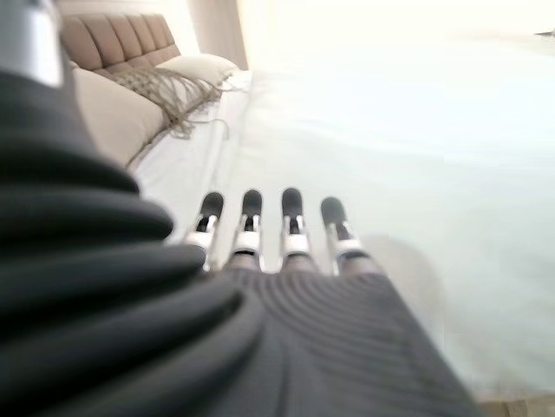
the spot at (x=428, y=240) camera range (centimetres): 29.8
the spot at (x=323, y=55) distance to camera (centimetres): 86.8
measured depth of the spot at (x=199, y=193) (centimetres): 49.2
